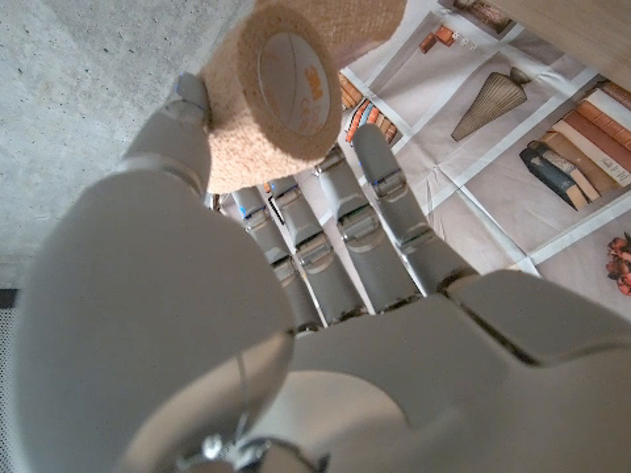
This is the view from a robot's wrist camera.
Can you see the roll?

Yes

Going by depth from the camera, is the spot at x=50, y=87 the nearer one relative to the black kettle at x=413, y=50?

I can't see the black kettle here.

